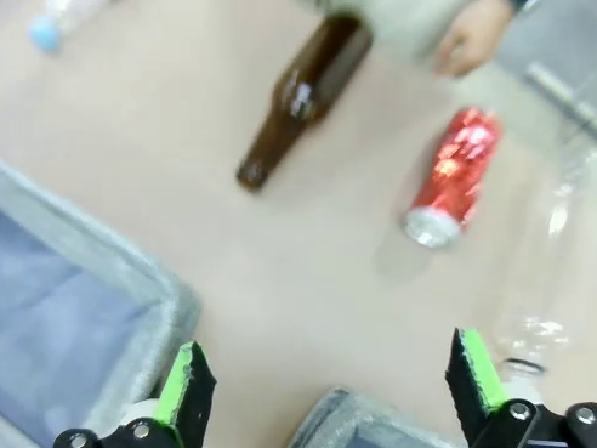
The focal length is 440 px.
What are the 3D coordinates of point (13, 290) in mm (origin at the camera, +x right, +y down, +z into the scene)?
(-247, 55, 327)

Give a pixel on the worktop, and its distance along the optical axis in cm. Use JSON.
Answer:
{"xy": [293, 273], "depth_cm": 37.2}

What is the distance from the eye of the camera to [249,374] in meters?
0.346

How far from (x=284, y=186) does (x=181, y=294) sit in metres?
0.153

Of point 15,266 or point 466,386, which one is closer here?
point 466,386

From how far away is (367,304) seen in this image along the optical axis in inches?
14.71

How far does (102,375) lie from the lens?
1.052 ft

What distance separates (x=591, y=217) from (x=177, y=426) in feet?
1.631

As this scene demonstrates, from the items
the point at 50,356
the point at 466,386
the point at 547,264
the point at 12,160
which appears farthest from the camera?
the point at 547,264

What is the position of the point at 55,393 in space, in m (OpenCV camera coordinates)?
(-0.204, 0.138, 0.312)

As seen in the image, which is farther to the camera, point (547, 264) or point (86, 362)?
point (547, 264)

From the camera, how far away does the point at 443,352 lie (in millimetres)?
372

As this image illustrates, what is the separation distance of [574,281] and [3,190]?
0.564 metres

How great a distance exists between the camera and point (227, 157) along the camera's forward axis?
1.277 feet

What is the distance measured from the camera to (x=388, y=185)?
1.328 ft

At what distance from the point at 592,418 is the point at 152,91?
1.359 feet

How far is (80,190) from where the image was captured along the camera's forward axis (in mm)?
364

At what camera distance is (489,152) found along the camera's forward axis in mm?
379
